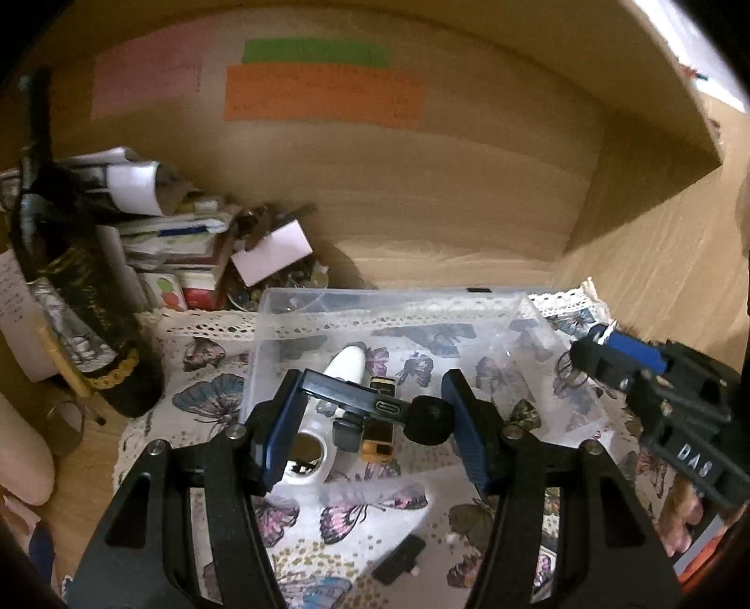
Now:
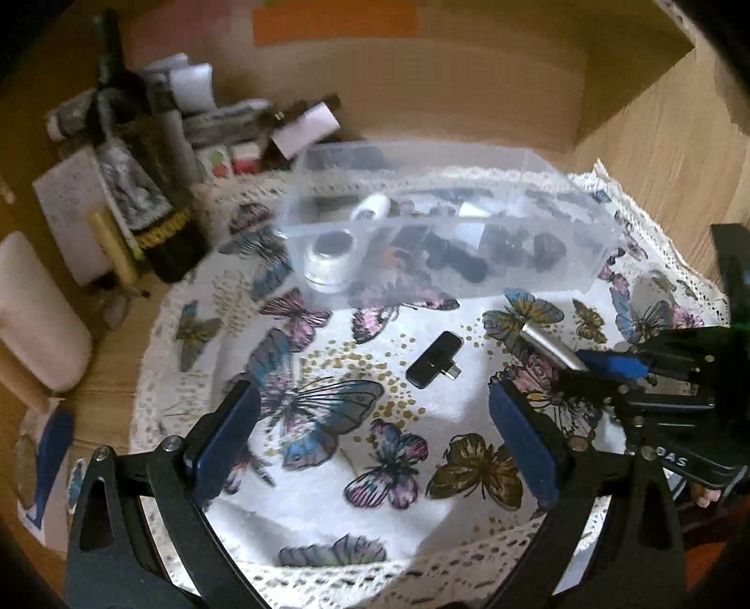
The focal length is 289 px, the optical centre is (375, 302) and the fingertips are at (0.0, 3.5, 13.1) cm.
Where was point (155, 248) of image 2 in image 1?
[104, 389]
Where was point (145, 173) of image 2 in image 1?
[82, 321]
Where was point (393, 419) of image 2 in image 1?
[360, 608]
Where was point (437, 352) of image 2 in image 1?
[402, 554]
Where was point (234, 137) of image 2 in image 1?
[185, 264]
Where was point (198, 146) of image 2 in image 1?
[143, 271]
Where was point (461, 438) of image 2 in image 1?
out of view
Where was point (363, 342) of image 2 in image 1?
[332, 543]
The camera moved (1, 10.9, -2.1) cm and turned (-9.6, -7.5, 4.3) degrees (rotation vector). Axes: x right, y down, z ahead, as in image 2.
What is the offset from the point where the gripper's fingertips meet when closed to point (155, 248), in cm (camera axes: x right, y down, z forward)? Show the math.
In image 1: (104, 389)
Lens distortion: too large to triangulate
Depth: about 20.4 cm
Right of the camera: about -20.1 cm
Down from the camera: about -5.0 cm
Offset = (right, down, depth) - fingertips = (-20.1, -5.0, 20.4) - (0.0, 3.5, 13.1) = (-20.1, -8.5, 7.3) cm
Would closing now pinch that exact spot? no
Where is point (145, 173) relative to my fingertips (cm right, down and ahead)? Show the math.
In image 1: (82, 321)
Lens distortion: too large to triangulate
Depth: about 15.9 cm
Right of the camera: about -18.6 cm
Down from the camera: about -10.5 cm
Offset = (right, down, depth) - fingertips = (-18.6, -10.5, 15.9) - (0.0, 3.5, 13.1) = (-18.6, -14.0, 2.8) cm
Would closing now pinch that exact spot? no
